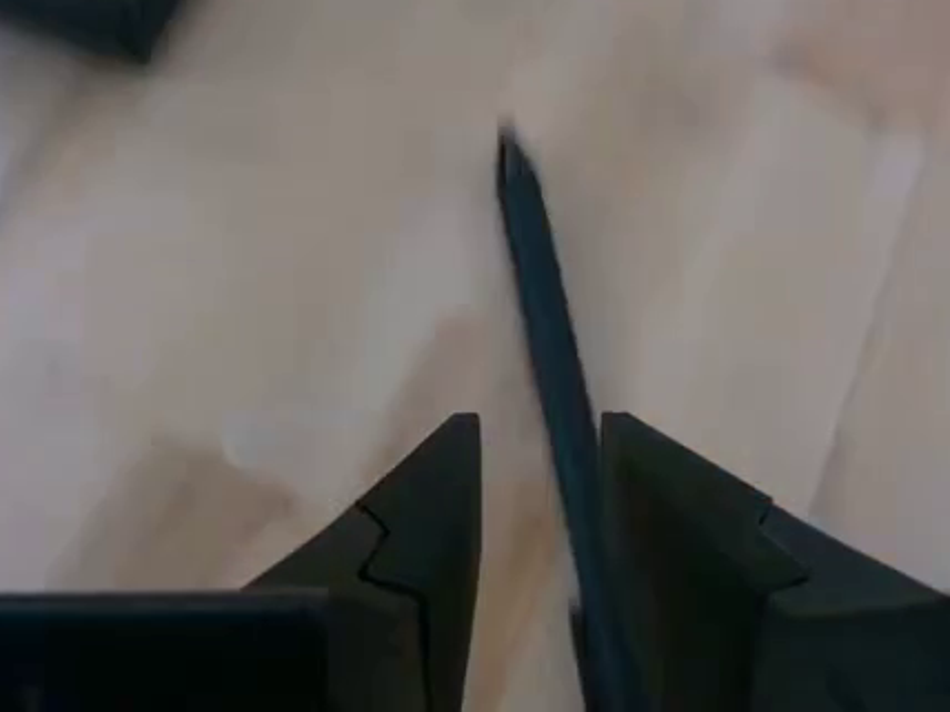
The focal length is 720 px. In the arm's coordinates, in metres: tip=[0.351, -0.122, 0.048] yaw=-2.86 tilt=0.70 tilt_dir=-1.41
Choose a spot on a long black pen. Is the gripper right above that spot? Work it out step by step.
Long black pen: at (615, 679)
Where the gripper would land: (506, 479)
Gap right in the picture ≈ 0.020 m
Gap up in the picture ≈ -0.037 m
Picture right, in the arm's axes = (cos(yaw), sin(yaw)) = (cos(-2.86), sin(-2.86)) = (-0.961, -0.278)
Picture up, in the arm's axes = (-sin(yaw), cos(yaw)) = (0.278, -0.961)
Move = gap right × picture right + gap up × picture up = 0.020 × (-0.961, -0.278) + (-0.037) × (0.278, -0.961) = (-0.030, 0.030) m
Target = tip + move = (0.351, -0.122) + (-0.030, 0.030) = (0.321, -0.092) m
Distance to move = √((-0.030)² + 0.030²) = 0.042 m
Lined up (within 0.02 m)? 0.042 ≥ 0.02, so no
